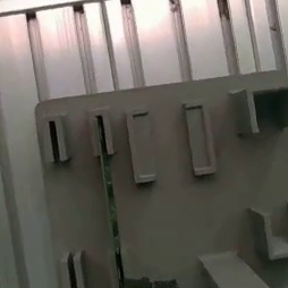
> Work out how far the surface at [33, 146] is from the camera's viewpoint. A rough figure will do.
Around 14 inches.
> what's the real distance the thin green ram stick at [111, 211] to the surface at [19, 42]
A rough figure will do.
Just about 6 inches.
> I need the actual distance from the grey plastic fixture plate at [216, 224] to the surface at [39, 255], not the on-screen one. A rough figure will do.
It comes to 6 inches.
